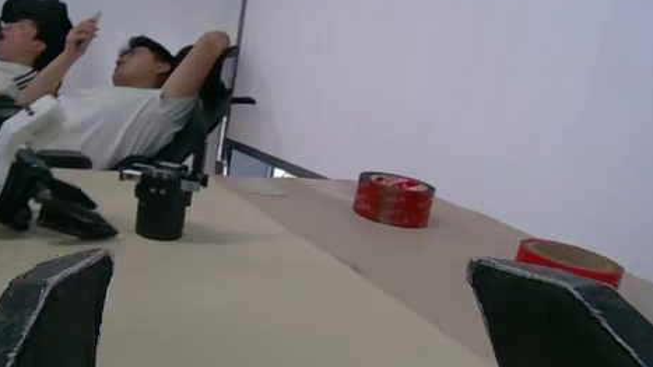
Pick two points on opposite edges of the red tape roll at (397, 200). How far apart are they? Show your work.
Actual span: about 9.8 cm
Endpoints: (357, 192), (430, 208)
Span in pixels = sqrt((430 - 357)^2 + (208 - 192)^2) = 75 px
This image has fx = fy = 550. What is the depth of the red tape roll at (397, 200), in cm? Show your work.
Depth = focal length * actual span / span in pixels = 550 * 9.8 / 75 = 71.9 cm
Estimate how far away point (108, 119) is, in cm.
137.4
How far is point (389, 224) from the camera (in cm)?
72.3
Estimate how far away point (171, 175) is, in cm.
51.0
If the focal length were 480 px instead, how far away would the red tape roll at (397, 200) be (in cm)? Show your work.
Depth = focal length * actual span / span in pixels = 480 * 9.8 / 75 = 62.7 cm
